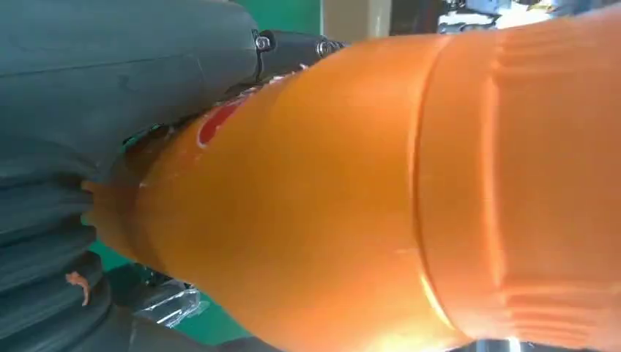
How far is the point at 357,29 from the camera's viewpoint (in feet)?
2.593

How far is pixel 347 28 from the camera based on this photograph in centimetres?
79.2
